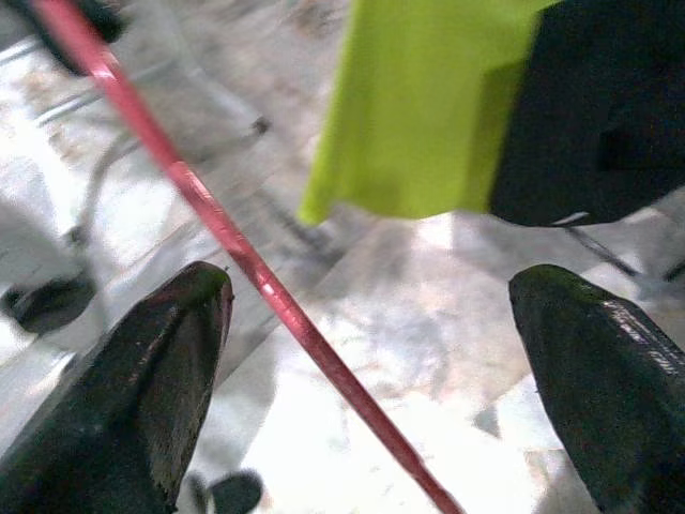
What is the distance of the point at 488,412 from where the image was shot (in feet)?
2.545

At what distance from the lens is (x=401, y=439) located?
0.148m

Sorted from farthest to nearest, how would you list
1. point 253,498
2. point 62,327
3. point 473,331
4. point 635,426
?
1. point 473,331
2. point 253,498
3. point 62,327
4. point 635,426

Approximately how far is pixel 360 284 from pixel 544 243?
0.442 m

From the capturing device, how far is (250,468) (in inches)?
27.88

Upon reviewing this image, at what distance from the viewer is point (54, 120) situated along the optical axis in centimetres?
98.3

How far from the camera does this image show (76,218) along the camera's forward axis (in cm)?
87.9

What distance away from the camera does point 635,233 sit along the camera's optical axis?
1008 mm

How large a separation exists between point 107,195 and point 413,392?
0.742 metres

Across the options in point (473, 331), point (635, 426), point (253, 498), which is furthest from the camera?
point (473, 331)

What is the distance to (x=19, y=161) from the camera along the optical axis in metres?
0.929

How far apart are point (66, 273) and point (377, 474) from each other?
0.560 meters

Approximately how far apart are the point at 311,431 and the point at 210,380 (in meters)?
0.706

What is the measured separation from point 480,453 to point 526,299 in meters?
0.759

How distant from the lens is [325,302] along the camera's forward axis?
83.9cm

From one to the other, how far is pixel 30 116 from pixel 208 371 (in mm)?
1182

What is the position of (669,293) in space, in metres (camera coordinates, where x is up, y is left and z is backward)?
(-0.090, -0.702, -0.924)

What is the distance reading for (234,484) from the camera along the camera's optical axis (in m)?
0.678

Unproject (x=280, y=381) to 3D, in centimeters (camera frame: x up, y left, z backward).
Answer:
(-23.1, 11.3, -76.5)

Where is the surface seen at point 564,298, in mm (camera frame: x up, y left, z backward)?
(-9, -41, -79)

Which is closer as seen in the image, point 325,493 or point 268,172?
point 325,493

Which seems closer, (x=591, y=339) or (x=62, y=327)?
(x=591, y=339)

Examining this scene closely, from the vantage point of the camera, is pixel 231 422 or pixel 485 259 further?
pixel 485 259
